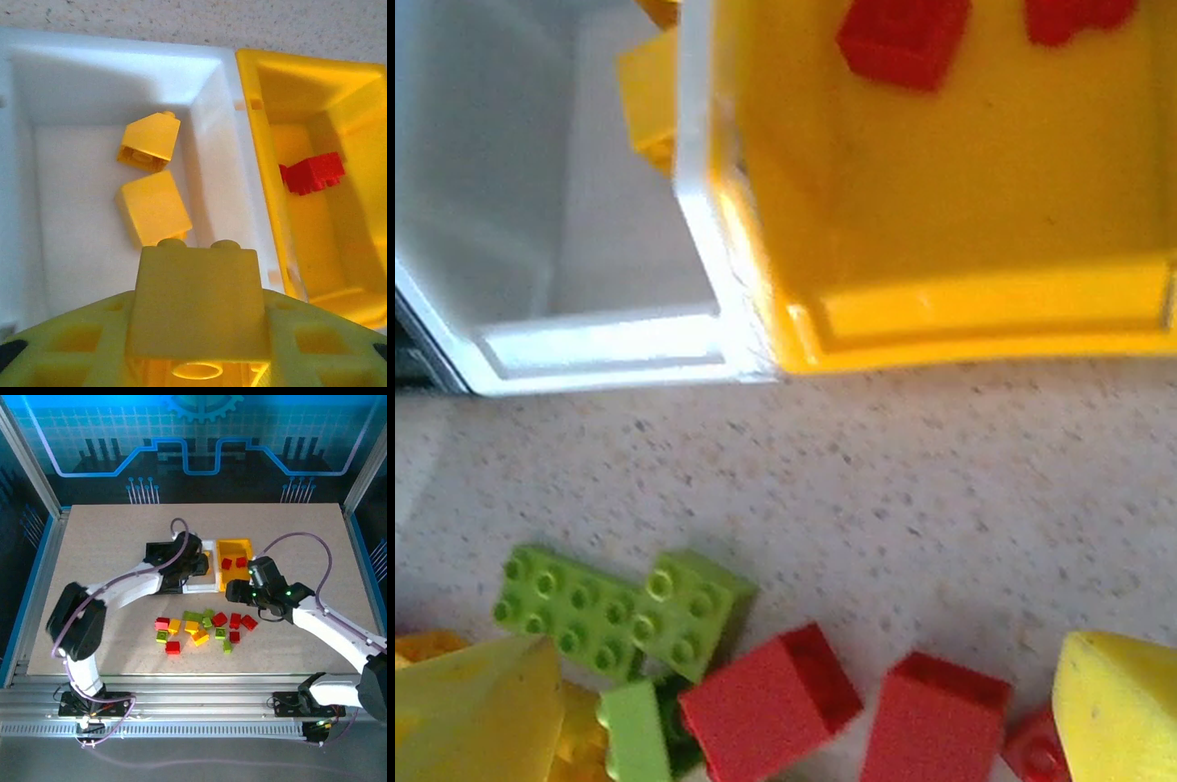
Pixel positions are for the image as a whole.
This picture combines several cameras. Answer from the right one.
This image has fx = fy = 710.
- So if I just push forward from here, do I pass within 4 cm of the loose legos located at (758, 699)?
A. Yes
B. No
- B
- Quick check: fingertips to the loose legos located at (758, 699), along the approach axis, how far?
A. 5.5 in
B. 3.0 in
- B
